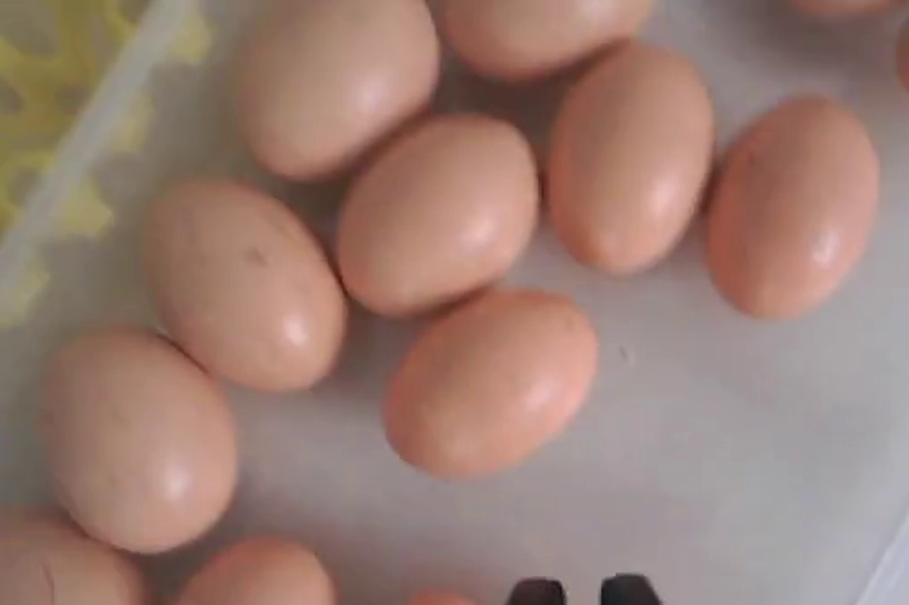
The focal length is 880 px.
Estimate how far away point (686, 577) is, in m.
0.258
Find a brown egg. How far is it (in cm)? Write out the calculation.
Pixel: (137, 431)
Opposite edges: (138, 330), (138, 551)
Span in pixels = 551 - 330 = 221 px
Real span: about 5.2 cm
Distance from the camera = focal length * real span / span in pixels = 880 * 5.2 / 221 = 20.7 cm
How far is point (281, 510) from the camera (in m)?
0.248
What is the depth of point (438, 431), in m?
0.209
